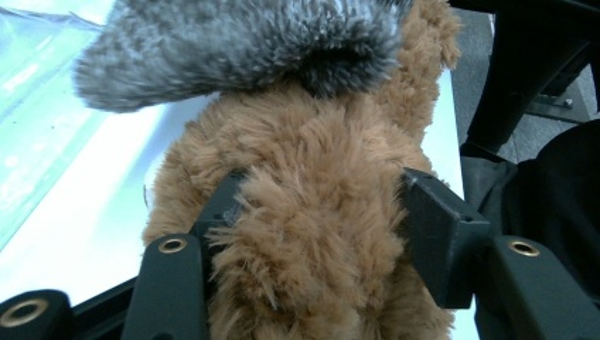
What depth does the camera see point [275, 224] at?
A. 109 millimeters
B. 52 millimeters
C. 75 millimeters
C
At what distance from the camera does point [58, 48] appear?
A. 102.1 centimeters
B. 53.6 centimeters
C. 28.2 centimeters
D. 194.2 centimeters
C
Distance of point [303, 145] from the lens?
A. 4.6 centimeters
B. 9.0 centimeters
B
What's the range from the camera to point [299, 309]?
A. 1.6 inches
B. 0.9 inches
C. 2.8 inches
C
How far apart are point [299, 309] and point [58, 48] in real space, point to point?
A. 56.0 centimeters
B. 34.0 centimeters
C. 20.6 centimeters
B
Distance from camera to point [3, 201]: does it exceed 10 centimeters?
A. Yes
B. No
A
